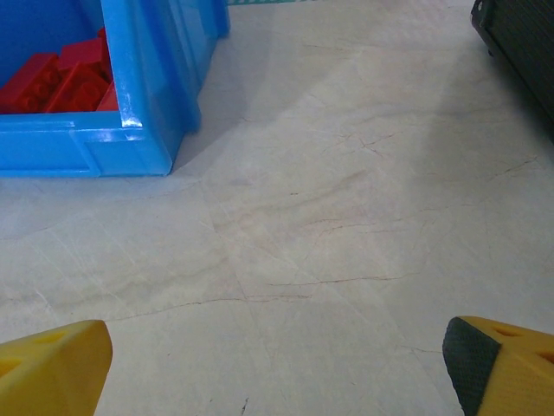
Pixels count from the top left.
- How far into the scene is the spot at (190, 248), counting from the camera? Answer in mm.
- Roughly 184 millimeters.
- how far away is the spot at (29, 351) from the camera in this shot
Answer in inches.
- Roughly 2.8 inches.
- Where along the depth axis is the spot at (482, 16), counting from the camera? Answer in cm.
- Roughly 26.0 centimeters.
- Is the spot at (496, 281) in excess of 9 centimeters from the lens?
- Yes.
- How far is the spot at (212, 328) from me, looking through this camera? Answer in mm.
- Roughly 156 millimeters.
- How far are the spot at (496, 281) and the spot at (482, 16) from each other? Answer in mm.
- Roughly 217 millimeters.
